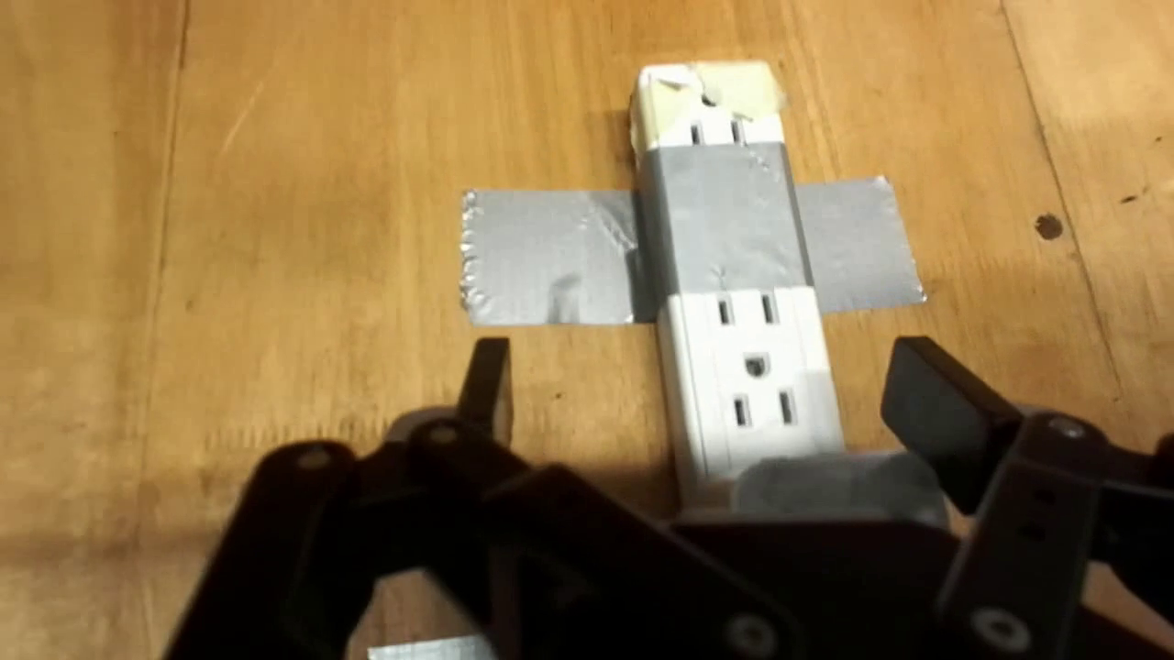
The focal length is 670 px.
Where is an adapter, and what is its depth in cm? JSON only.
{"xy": [725, 352], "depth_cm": 19.2}
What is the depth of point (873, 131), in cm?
25.0
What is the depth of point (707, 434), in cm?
18.5
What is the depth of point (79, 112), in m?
0.23
